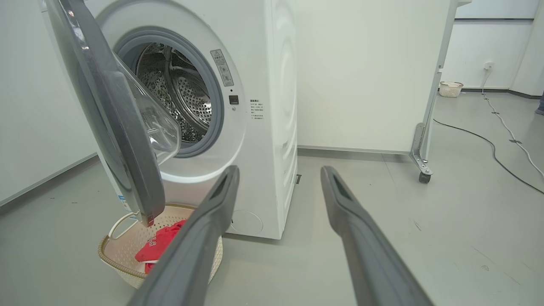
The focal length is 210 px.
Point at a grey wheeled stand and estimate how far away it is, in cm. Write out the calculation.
Position in the image: (426, 173)
Edge pixels: (415, 129), (423, 182)
Size in the image = √((423 − 415)² + (182 − 129)²) = 54 px
Physical size ≈ 25.2 cm
Distance = focal length × physical size ÷ size in the image = 210 × 25.2 ÷ 54 = 98.0 cm
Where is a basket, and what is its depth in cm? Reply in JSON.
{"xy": [120, 247], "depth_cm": 56.8}
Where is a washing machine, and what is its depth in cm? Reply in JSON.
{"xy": [138, 60], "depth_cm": 50.6}
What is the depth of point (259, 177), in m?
0.56
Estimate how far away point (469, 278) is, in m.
0.52
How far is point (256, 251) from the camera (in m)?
0.66
